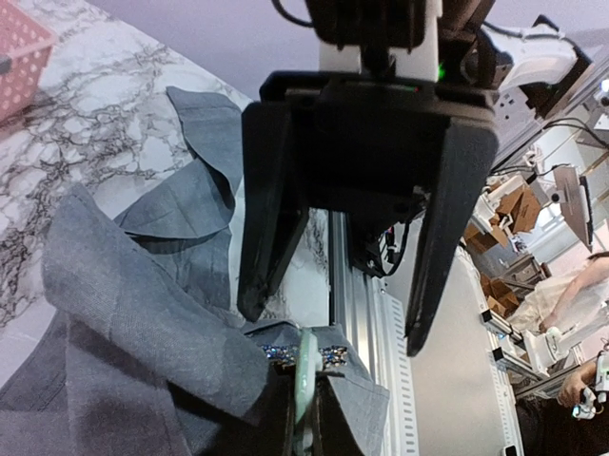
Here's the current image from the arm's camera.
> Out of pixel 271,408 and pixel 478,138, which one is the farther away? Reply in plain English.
Pixel 478,138, it's more distant.
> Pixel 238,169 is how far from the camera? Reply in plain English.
Roughly 38.2 centimetres from the viewpoint.
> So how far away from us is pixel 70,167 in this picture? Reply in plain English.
24.3 centimetres from the camera.
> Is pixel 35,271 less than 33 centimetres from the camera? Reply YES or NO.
YES.
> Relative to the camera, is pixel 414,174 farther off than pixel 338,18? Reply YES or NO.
YES.
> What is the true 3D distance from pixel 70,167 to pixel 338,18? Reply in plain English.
Around 27.2 centimetres, point to point.
